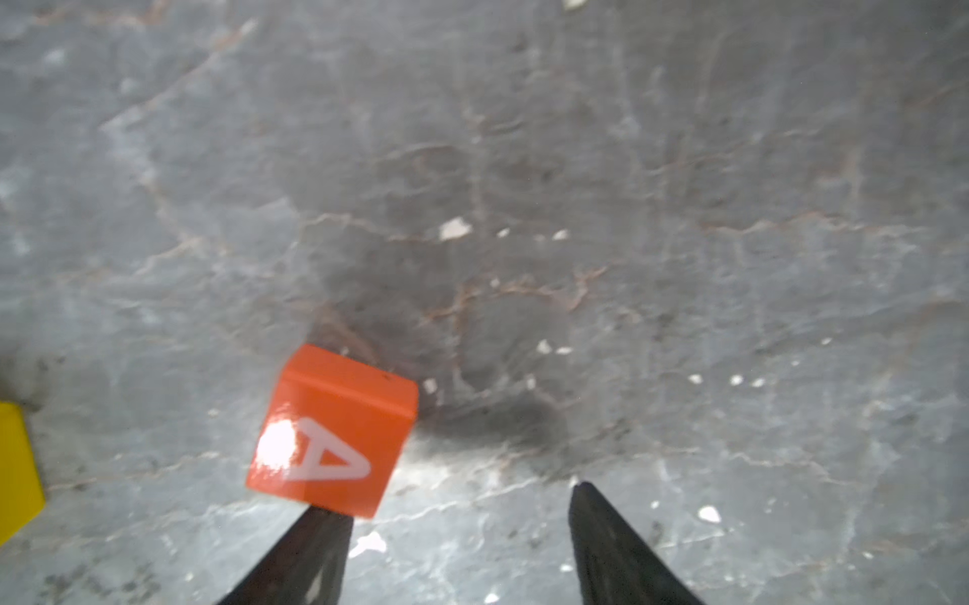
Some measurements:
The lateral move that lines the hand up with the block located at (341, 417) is 3 centimeters left.
